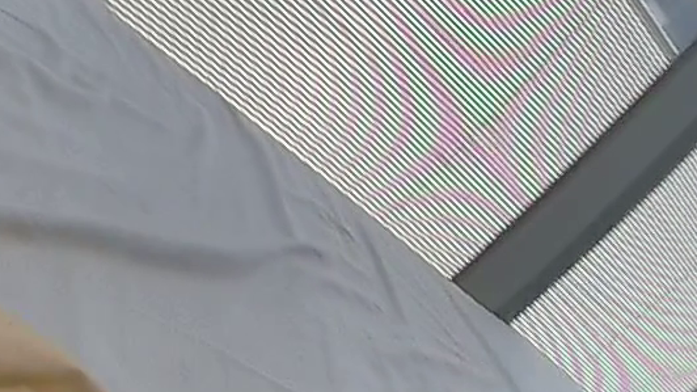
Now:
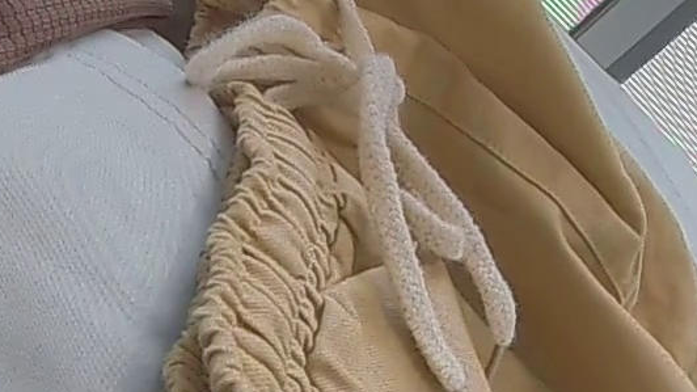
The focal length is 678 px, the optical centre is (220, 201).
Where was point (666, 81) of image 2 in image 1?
[589, 279]
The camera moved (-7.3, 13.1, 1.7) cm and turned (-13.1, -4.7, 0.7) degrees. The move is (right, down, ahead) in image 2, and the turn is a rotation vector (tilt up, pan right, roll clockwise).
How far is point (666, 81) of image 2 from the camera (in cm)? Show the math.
In image 1: (589, 279)
Lens distortion: too large to triangulate
Depth ~ 133.9 cm
